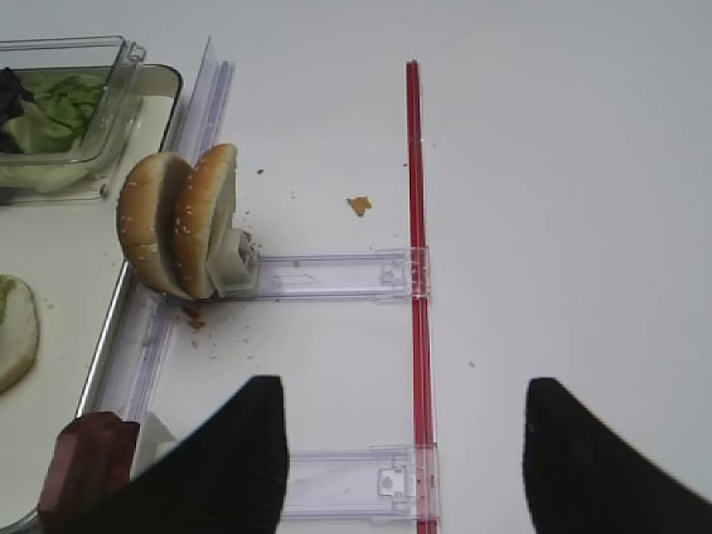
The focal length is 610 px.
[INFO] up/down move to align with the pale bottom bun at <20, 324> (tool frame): down 10.4 cm
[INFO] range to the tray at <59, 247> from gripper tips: 39.0 cm
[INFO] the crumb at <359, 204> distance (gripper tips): 33.7 cm
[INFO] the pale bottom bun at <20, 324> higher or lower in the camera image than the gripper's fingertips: higher
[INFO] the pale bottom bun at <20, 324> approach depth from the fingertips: 23.6 cm
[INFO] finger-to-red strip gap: 24.3 cm
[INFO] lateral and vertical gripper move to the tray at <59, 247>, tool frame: left 23.6 cm / down 7.8 cm
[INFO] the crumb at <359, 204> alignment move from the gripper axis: left 3.2 cm / down 5.7 cm
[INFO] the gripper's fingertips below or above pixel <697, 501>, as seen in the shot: above
